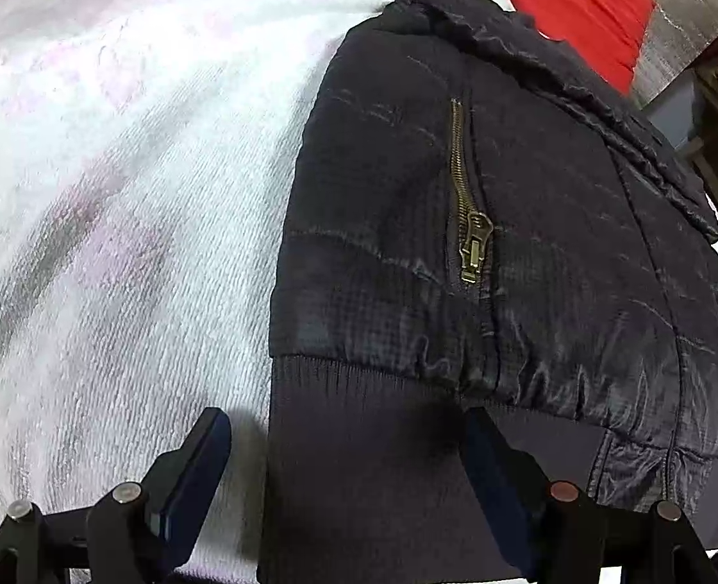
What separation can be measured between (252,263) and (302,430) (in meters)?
0.063

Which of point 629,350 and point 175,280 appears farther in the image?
point 629,350

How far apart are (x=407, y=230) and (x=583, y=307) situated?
9.8 cm

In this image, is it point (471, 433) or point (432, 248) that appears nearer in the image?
point (471, 433)

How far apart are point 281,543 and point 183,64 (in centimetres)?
23.4

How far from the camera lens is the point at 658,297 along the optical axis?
0.687ft

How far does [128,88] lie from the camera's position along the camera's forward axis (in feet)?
0.528

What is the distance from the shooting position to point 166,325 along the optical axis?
118 mm

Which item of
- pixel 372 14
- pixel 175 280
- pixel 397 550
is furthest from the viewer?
pixel 372 14

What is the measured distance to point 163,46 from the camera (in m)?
0.186

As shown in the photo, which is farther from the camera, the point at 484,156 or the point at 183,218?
the point at 484,156

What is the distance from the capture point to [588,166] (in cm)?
26.7

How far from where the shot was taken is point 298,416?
0.110 meters

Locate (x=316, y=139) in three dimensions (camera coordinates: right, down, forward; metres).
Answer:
(-0.018, -0.066, 0.160)

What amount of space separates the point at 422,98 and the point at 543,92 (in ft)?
0.606

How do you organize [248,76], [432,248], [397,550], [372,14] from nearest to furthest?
1. [397,550]
2. [432,248]
3. [248,76]
4. [372,14]

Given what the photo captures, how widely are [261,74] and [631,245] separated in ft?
0.880

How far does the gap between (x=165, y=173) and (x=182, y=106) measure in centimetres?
4.7

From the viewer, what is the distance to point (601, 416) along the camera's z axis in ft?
0.476

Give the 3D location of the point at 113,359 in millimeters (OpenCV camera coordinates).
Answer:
(-78, 21, 106)

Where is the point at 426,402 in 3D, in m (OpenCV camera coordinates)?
(0.022, 0.035, 0.122)

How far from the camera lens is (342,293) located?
12.6cm

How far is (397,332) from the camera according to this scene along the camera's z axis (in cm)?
12.6
